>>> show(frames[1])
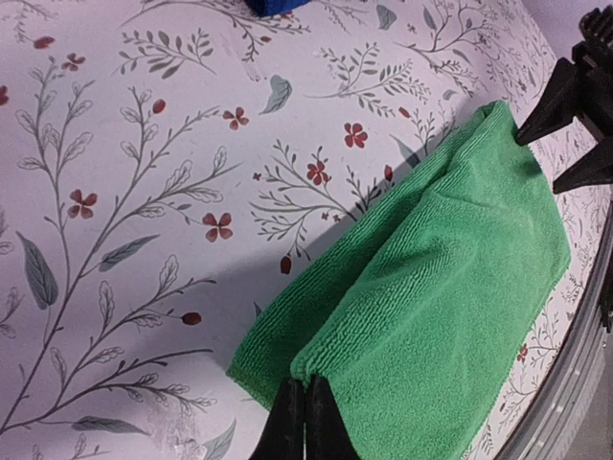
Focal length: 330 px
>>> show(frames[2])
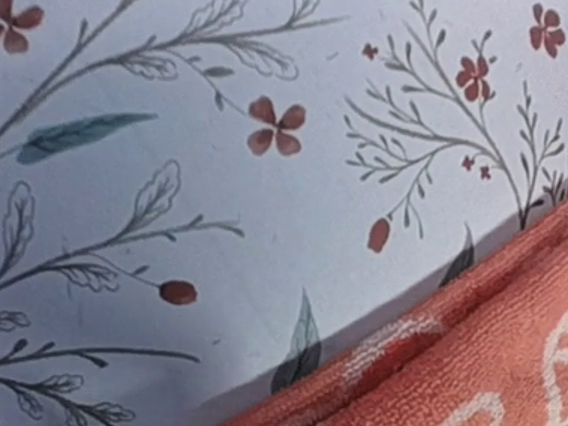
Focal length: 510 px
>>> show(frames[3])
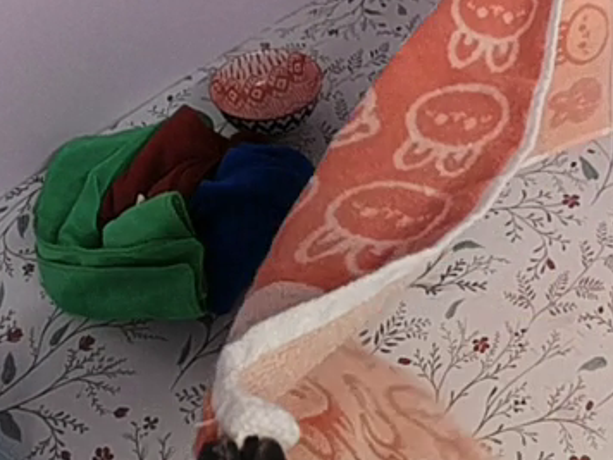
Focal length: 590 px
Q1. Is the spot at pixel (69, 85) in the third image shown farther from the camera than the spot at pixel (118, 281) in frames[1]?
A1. yes

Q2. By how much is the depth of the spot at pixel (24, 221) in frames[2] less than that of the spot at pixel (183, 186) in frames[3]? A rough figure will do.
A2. 37cm

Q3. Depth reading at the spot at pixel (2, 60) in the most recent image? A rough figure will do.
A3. ~50cm

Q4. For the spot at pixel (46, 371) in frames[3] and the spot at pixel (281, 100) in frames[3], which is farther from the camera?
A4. the spot at pixel (281, 100) in frames[3]

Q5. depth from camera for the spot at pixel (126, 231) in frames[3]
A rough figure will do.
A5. ~44cm

